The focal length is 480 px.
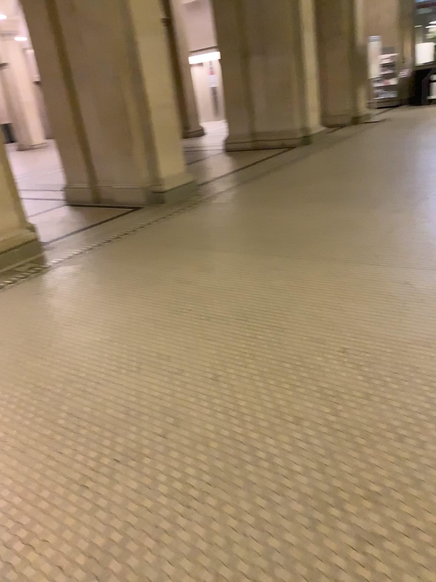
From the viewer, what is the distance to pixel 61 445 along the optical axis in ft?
6.80

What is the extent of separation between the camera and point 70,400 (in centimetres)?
239

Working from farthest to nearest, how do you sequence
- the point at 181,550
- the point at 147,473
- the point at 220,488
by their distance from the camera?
the point at 147,473 > the point at 220,488 > the point at 181,550

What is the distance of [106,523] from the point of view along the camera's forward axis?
166cm

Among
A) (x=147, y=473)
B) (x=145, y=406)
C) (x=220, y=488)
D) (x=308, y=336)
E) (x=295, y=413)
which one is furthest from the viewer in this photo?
(x=308, y=336)

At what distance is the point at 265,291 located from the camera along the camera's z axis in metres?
3.28

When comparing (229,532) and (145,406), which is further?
(145,406)

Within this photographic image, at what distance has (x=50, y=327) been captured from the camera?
3.23 metres

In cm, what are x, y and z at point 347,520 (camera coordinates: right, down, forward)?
(42, 75, 154)

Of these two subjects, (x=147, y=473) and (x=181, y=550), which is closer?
(x=181, y=550)

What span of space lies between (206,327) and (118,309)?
767 mm

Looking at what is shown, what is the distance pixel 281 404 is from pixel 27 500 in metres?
1.08

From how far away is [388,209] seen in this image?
183 inches

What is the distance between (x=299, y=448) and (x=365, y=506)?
0.35 metres

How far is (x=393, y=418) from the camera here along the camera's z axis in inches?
76.5

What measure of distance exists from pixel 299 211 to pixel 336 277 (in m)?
1.77

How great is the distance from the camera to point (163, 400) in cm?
228

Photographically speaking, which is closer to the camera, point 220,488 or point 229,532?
point 229,532

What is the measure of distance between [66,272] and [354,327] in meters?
2.63

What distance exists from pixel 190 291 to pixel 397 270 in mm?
1436

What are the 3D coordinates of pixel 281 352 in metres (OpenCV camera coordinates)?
(0.34, 0.36, 2.53)

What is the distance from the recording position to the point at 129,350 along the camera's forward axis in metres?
2.78

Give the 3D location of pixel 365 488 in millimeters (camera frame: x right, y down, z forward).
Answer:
(507, 696, 1645)
